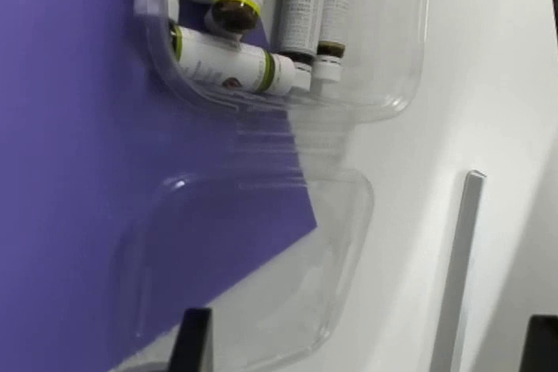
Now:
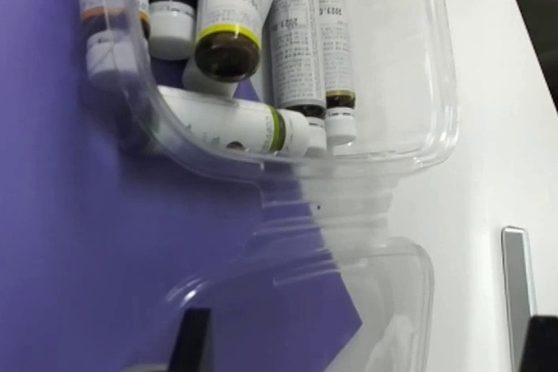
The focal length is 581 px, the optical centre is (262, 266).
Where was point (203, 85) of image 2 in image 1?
[216, 30]
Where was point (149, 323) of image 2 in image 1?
[149, 197]
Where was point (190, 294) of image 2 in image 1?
[178, 184]
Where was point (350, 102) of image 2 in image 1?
[339, 52]
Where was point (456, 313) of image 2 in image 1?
[403, 233]
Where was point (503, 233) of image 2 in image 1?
[467, 174]
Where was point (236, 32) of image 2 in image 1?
[242, 2]
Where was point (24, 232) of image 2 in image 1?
[73, 122]
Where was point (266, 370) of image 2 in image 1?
[230, 245]
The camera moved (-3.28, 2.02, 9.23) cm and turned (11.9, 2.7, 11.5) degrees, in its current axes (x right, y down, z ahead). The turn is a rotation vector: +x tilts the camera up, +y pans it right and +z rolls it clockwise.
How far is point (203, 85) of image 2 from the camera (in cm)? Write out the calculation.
Same point in image 1: (216, 30)
Lens distortion: small
With the camera's turn undone = (216, 30) rotated by (-11.9, -2.7, -11.5) degrees = (160, 175)
Disparity in y = 175 - 85 = 90 px
Pixels from centre = 175 - 266 = -91 px
Depth = (focal length × move down - pixels from centre × move ahead) / disparity = (581 × 2.02 - (-91) × 9.23) / 90 = (1173.62 - (-839.93)) / 90 = 2013.55 / 90 = 22.4 cm
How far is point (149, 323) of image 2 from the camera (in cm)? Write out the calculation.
Same point in image 1: (149, 197)
Lens distortion: small
With the camera's turn undone = (149, 197) rotated by (-11.9, -2.7, -11.5) degrees = (121, 344)
Disparity in x = 121 - 149 = -28 px
Pixels from centre = 121 - 262 = -141 px
Depth = (focal length × move right - pixels from centre × move ahead) / disparity = (581 × (-3.28) - (-141) × 9.23) / (-28) = (-1905.68 - (-1301.43)) / (-28) = -604.25 / (-28) = 21.6 cm
